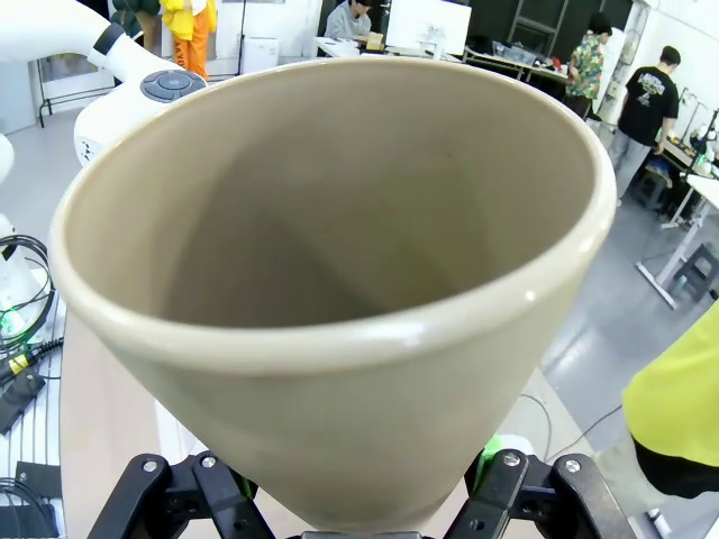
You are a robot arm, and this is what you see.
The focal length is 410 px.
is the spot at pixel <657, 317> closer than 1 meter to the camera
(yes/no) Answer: No.
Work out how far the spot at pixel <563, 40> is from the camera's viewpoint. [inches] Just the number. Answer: 171.9
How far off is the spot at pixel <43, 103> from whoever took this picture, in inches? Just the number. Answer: 108.8
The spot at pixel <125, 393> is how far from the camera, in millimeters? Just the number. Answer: 501
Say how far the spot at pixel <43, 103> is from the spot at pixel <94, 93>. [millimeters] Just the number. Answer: 557
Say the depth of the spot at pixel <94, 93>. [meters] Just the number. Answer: 3.045
